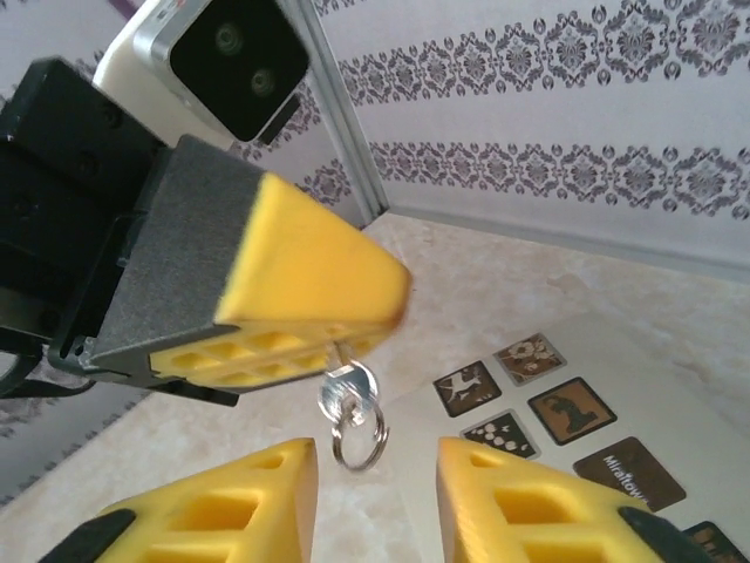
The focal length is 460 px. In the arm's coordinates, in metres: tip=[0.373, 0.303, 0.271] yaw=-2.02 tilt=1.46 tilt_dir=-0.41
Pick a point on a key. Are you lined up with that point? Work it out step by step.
Key: at (348, 387)
Going straight down, the gripper lands: below the image
Error right in the image ≈ -0.004 m
Error up in the image ≈ 0.015 m
Image right, in the arm's axes = (cos(yaw), sin(yaw)) = (cos(-2.02), sin(-2.02)) = (-0.434, -0.901)
Image up, in the arm's axes = (-sin(yaw), cos(yaw)) = (0.901, -0.434)
Move = error right × image right + error up × image up = -0.004 × (-0.434, -0.901) + 0.015 × (0.901, -0.434) = (0.015, -0.003) m
New position = tip + move = (0.373, 0.303) + (0.015, -0.003) = (0.388, 0.300) m
Distance to move = √(0.015² + (-0.003)²) = 0.015 m
Lined up (within 0.02 m)? 0.015 < 0.02, so yes
